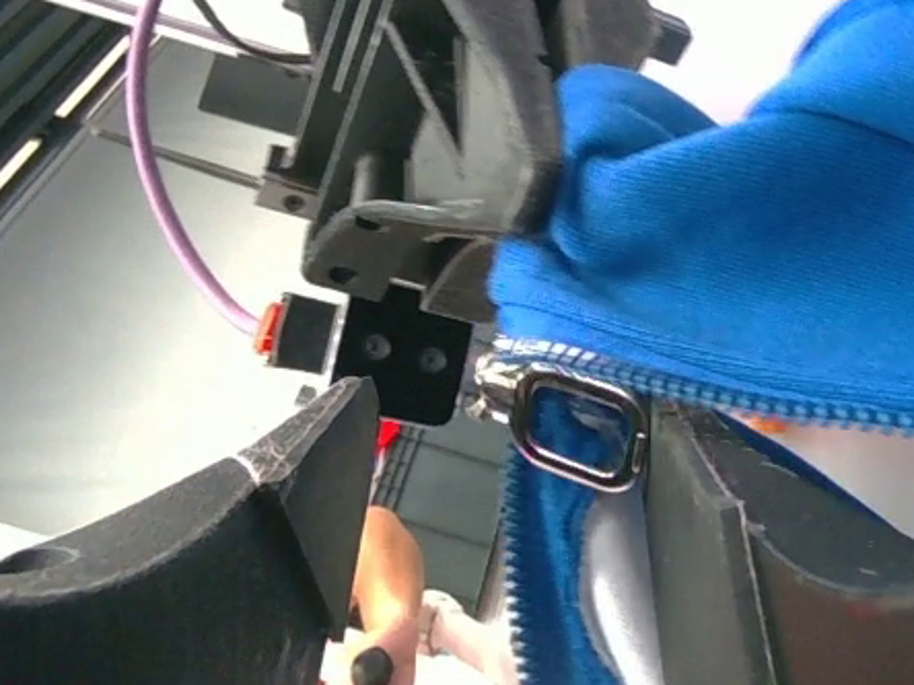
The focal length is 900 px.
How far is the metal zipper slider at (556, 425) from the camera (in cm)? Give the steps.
Physical span ≈ 1.5 cm
Opposite edges: (542, 467), (574, 374)
Apparent span = √((574 - 542)² + (467 - 374)²) = 98 px
Depth = focal length × physical span / apparent span = 900 × 1.5 / 98 = 13.8 cm
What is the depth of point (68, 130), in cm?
330.1
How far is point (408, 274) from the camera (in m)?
0.233
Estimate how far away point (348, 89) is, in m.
0.214
